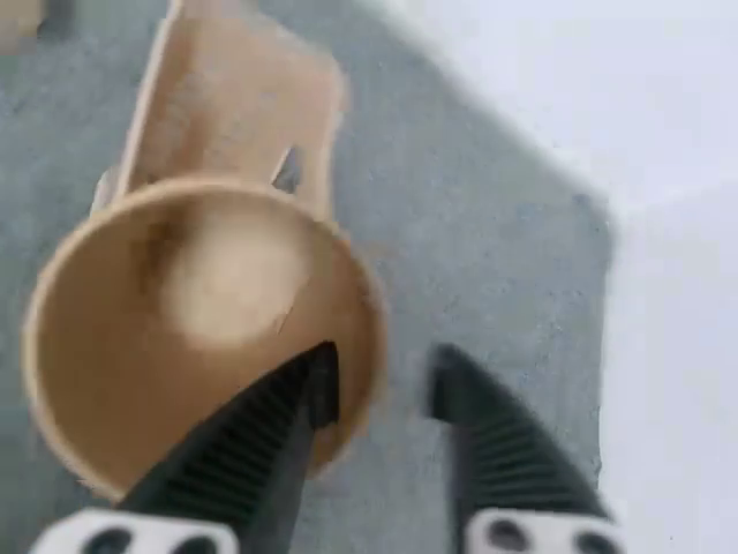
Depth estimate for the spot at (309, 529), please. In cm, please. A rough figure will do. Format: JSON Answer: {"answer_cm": 34}
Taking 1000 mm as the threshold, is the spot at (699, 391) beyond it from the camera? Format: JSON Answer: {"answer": false}
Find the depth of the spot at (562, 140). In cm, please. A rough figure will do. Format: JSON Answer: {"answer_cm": 57}
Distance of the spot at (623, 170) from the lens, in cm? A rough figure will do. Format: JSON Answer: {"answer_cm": 59}
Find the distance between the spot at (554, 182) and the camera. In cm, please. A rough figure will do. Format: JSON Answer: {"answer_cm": 62}
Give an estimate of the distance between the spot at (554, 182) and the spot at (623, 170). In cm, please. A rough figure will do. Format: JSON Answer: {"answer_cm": 7}
